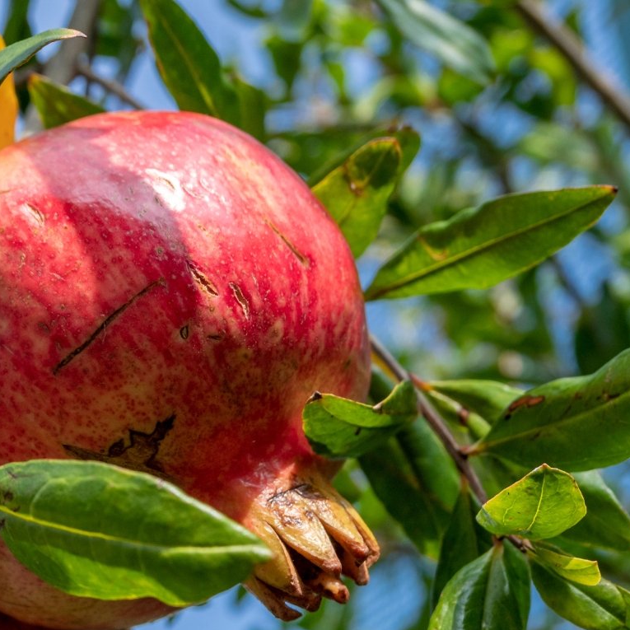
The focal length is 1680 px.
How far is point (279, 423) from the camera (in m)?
0.323
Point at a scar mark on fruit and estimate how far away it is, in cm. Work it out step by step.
Pixel: (104, 326)
Endpoints: (53, 372), (161, 278)
Size in the image = √((161 − 53)² + (372 − 278)²) = 143 px
True size ≈ 2.6 cm
Depth = focal length × true size / size in the image = 1680 × 2.6 / 143 = 30.5 cm
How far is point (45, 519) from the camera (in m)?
0.275
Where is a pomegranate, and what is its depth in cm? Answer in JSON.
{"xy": [140, 344], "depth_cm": 30.1}
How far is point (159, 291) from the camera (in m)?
0.302
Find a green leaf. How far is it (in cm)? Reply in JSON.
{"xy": [113, 532], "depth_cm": 26.4}
